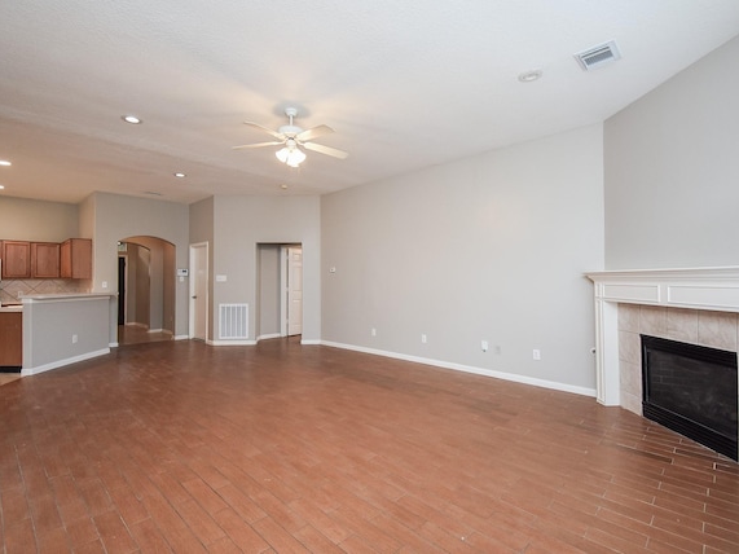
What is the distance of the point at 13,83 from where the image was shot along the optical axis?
123 inches

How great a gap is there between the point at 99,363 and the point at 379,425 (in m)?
4.97

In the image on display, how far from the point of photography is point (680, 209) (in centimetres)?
310

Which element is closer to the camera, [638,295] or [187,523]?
[187,523]

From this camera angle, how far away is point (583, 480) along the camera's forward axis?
238cm

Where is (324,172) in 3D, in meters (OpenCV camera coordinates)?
(-0.72, -1.66, 5.77)

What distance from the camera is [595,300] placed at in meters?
3.89

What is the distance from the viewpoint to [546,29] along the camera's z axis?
2507mm

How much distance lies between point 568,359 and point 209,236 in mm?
6694

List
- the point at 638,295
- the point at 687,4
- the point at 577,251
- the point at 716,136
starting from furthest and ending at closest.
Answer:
1. the point at 577,251
2. the point at 638,295
3. the point at 716,136
4. the point at 687,4

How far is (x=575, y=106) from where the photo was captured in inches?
143

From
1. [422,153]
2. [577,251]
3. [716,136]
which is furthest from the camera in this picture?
[422,153]

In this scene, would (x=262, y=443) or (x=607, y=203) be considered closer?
(x=262, y=443)

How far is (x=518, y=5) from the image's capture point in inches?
90.4

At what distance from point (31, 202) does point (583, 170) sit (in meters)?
9.86

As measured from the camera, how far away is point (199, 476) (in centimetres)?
239

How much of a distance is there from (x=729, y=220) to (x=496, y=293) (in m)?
2.39

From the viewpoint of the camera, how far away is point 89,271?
688cm

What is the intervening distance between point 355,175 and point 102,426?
180 inches

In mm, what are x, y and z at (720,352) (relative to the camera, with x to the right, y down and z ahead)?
(2708, 585, 2815)

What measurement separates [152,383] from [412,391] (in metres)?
3.24

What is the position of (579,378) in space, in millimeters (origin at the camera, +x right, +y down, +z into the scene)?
(2377, 1152, 4126)

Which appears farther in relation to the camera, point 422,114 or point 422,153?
point 422,153
